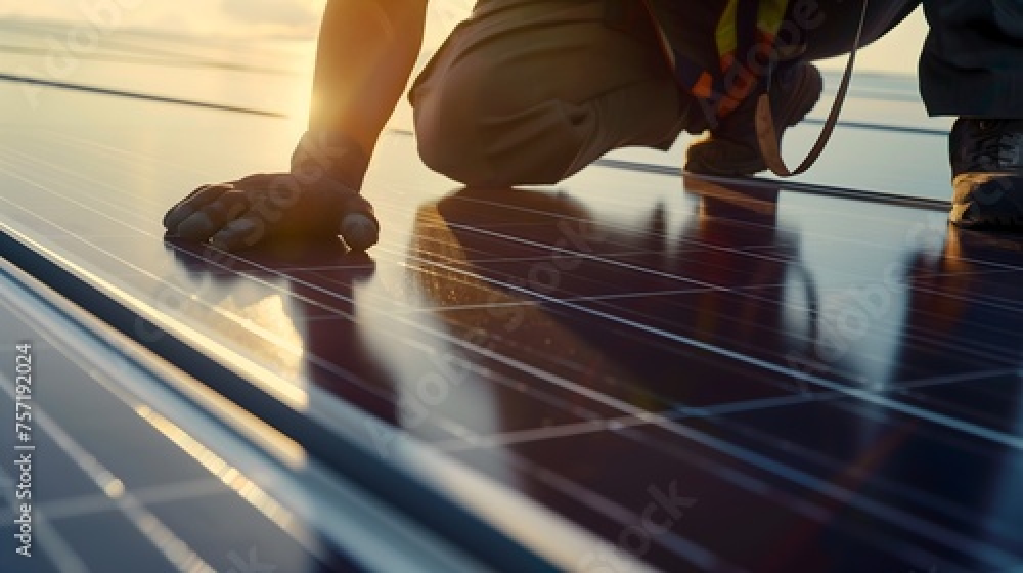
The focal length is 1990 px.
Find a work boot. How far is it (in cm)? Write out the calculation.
Pixel: (743, 125)
Endpoints: (692, 172), (819, 72)
Apparent size = √((819 − 692)² + (172 − 72)²) = 162 px
Physical size ≈ 18.0 cm
Distance from the camera = focal length × physical size / apparent size = 1990 × 18.0 / 162 = 221.1 cm
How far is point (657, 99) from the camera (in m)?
2.028
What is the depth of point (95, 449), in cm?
106.4
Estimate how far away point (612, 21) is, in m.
1.971
